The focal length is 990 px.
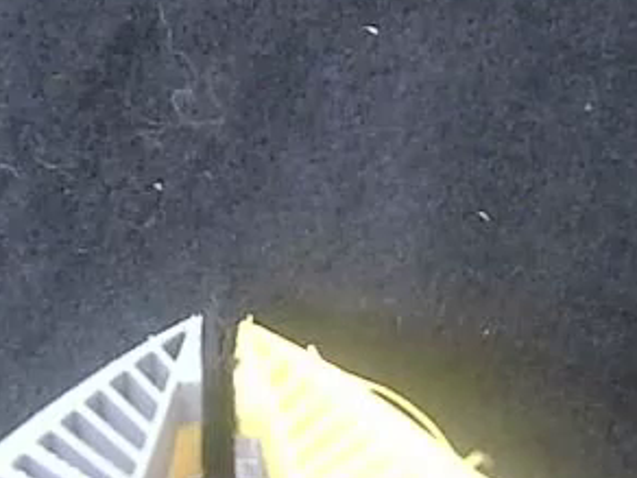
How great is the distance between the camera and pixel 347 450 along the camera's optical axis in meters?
0.10

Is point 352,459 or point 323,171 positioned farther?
point 323,171

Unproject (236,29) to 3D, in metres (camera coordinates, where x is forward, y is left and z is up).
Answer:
(0.136, 0.011, 0.029)

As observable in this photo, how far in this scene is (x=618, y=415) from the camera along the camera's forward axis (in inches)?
5.24

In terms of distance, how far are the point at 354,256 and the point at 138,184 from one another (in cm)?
3.1

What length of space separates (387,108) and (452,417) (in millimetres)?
43

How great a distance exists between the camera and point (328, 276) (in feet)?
0.44

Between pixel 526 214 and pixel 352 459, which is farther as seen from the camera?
pixel 526 214

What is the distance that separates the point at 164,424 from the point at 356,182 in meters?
0.04

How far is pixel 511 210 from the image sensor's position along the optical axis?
13.4 cm

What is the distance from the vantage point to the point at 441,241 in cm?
13.4

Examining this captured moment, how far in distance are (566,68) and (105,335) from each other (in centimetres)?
7.2

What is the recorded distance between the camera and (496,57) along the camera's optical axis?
135 millimetres

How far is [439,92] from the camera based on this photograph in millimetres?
135

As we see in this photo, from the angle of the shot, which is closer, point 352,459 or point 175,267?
point 352,459

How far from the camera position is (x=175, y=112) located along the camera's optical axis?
0.14 meters

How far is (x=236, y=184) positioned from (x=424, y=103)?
0.03 meters

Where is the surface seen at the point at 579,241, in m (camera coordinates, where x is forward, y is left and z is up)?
(0.134, -0.035, 0.000)

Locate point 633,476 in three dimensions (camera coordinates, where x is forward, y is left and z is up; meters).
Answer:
(0.133, -0.042, -0.031)

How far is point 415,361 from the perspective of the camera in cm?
13.4

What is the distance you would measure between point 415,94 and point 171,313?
0.146ft
